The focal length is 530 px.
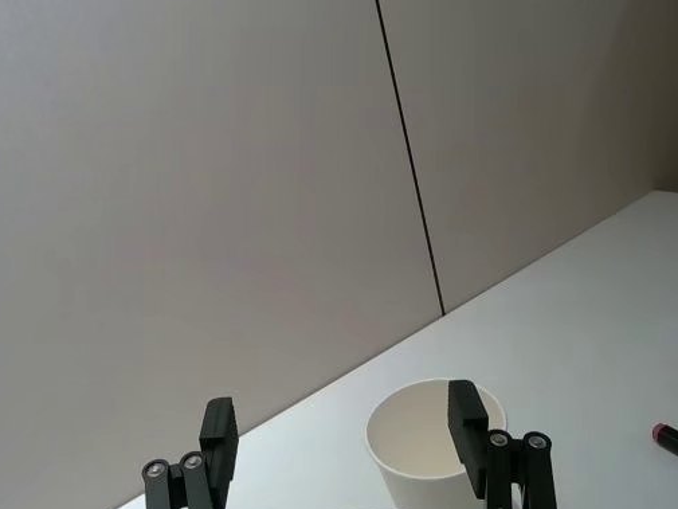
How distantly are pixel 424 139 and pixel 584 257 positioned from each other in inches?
9.68

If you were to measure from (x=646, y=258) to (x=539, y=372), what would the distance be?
22.2 cm

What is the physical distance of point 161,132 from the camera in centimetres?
39.2

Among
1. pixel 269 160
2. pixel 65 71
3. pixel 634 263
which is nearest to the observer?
pixel 65 71

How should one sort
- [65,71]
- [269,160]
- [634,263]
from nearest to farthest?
1. [65,71]
2. [269,160]
3. [634,263]

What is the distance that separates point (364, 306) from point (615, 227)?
1.139 feet

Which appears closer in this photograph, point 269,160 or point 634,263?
point 269,160

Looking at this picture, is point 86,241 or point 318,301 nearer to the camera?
point 86,241

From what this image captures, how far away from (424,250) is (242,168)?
0.711ft

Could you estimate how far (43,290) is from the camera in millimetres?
375

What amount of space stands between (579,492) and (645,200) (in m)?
0.48

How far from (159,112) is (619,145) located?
22.44 inches

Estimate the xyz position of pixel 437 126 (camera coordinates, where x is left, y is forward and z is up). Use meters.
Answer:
(-0.096, 0.523, 0.126)

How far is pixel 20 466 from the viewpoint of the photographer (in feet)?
1.29

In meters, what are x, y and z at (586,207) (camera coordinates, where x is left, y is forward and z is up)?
(-0.308, 0.671, 0.059)

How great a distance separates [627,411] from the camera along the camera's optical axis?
0.41 meters

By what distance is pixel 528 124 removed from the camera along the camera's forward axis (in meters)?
0.59

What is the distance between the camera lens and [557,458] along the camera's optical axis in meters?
0.38

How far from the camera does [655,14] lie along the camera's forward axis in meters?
0.66

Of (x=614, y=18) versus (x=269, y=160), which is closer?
(x=269, y=160)

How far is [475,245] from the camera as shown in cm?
58.6

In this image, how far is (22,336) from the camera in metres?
0.37

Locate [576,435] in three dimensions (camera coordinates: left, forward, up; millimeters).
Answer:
(-175, 398, -133)
